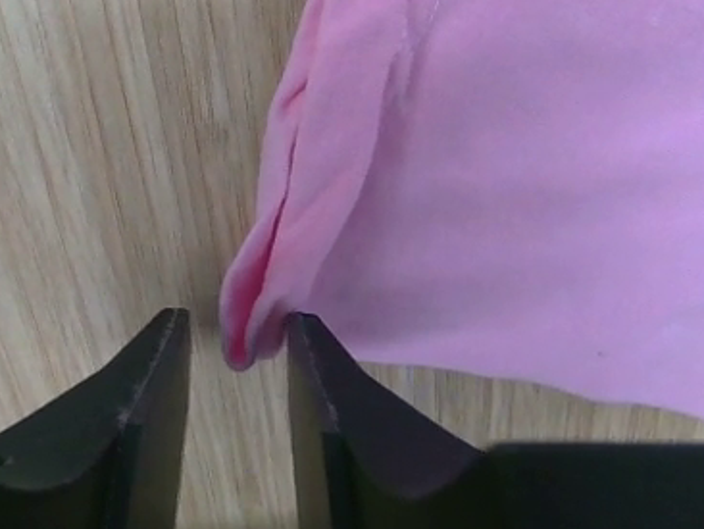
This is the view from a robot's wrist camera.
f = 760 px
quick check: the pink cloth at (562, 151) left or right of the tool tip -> right
